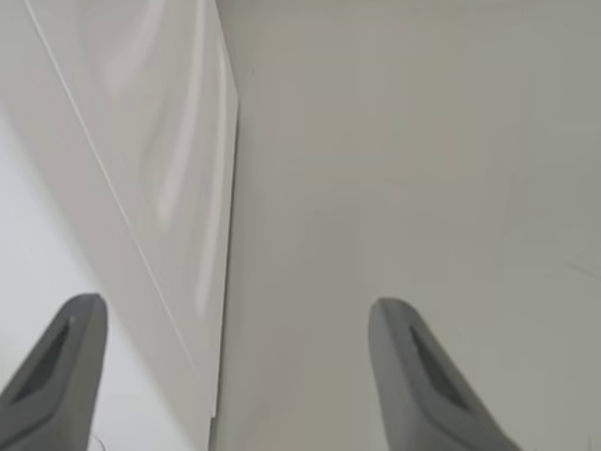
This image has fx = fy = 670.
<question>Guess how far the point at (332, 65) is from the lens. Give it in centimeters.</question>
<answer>I'd say 67.6 cm.</answer>
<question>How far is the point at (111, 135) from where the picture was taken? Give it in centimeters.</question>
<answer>28.9 cm.</answer>
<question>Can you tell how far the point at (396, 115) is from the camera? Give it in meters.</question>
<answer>About 0.610 m from the camera.</answer>
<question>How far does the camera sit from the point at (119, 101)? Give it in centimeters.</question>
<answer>Somewhere near 30.5 cm.</answer>
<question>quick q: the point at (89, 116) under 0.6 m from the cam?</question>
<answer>Yes.</answer>
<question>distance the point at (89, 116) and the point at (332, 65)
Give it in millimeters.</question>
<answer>Roughly 442 mm.</answer>
